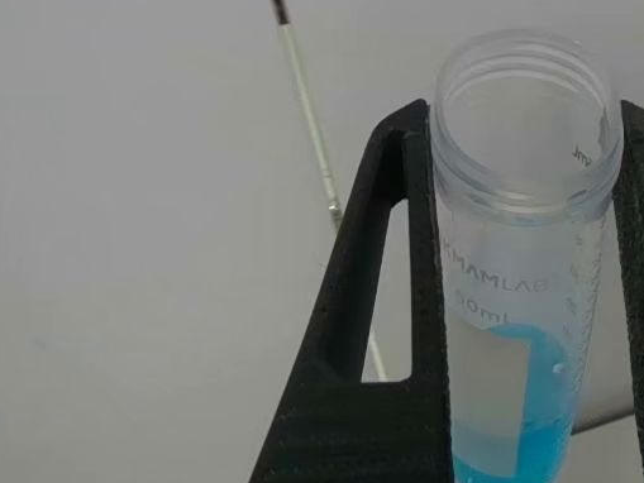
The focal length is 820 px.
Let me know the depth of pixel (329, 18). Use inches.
about 12 in
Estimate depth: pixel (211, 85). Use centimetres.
about 32 cm
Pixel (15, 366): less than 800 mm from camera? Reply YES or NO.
YES
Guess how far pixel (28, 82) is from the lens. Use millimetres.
about 305 mm
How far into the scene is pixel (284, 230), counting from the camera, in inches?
about 14 in
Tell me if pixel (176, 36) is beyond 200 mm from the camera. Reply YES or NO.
YES
